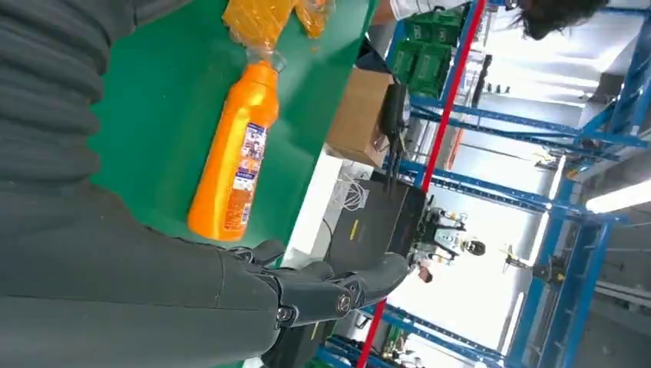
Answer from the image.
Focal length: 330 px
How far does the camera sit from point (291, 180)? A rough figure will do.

It's about 77cm away.

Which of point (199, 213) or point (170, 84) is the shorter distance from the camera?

It's point (170, 84).

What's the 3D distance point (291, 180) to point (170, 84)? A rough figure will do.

The distance is about 40cm.

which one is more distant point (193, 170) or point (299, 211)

Point (299, 211) is deeper.

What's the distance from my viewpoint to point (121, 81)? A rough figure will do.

It's 34cm away.

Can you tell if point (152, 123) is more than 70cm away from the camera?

no

